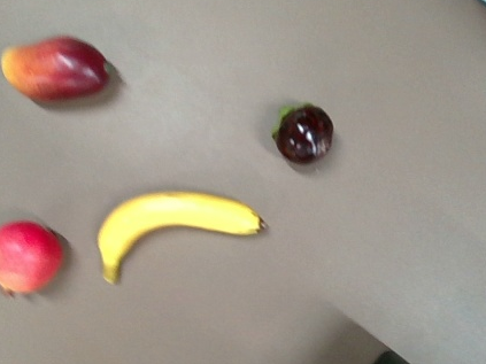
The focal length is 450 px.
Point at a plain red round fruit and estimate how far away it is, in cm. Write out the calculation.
Position in the image: (23, 256)
Endpoints: (3, 290), (40, 225)
Span in pixels = sqrt((40 - 3)**2 + (290 - 225)**2) = 75 px
True span ~ 8.0 cm
Depth = focal length * true span / span in pixels = 450 * 8.0 / 75 = 48.0 cm
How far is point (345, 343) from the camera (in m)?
0.498
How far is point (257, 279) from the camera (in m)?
0.506
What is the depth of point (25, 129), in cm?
53.0
